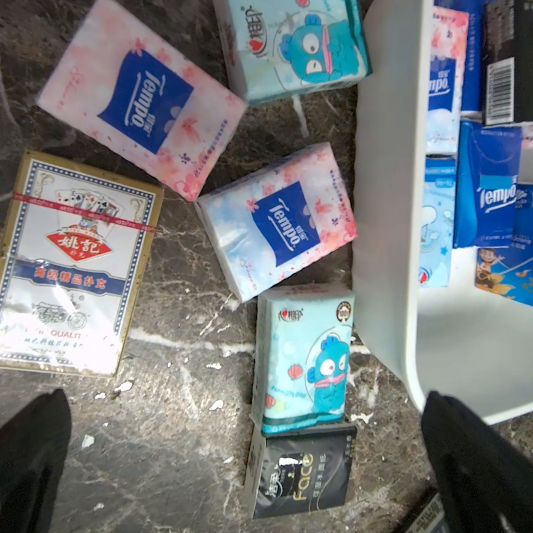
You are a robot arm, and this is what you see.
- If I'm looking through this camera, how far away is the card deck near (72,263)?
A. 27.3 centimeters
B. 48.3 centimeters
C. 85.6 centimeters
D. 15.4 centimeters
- D.
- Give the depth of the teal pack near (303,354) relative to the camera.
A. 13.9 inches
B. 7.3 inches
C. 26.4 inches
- B.
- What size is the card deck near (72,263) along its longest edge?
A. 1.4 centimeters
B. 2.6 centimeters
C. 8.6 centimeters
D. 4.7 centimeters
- C.
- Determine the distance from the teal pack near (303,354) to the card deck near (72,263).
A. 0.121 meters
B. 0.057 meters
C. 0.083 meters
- A.
